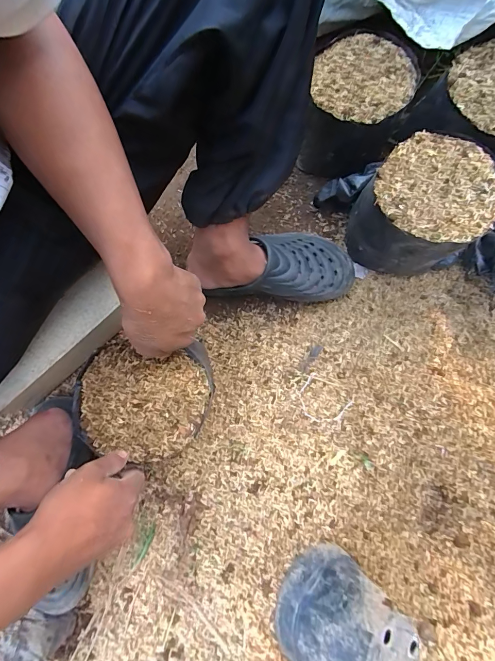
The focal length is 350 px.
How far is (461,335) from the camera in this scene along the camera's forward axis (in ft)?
2.015

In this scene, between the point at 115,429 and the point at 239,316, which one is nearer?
the point at 115,429

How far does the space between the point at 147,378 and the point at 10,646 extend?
41.8 centimetres

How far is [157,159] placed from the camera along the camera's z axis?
336mm

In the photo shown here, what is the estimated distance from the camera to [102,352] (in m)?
0.435

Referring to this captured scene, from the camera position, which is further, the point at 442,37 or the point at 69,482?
the point at 442,37

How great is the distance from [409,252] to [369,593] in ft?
1.333

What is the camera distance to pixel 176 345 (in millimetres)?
376

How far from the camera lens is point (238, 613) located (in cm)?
47.7

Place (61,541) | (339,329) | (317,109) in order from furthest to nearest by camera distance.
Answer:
(339,329), (317,109), (61,541)

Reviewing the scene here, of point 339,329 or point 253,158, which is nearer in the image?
point 253,158

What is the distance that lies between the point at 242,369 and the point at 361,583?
0.289 metres

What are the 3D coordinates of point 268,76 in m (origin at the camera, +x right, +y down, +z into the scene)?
(0.019, -0.231, 0.282)

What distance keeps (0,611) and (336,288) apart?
50.2 centimetres

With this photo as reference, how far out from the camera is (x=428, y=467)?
547mm

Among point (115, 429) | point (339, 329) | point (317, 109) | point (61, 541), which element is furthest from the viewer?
point (339, 329)

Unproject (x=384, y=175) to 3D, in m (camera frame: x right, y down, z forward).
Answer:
(0.182, -0.212, 0.448)

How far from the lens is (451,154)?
45.2 cm

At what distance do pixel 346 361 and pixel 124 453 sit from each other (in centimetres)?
34.9

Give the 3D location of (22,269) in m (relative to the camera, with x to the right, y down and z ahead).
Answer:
(-0.230, -0.065, 0.340)

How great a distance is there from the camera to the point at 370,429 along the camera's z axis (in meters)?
0.531

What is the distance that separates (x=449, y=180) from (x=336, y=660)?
1.794ft

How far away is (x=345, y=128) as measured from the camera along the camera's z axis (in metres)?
0.472
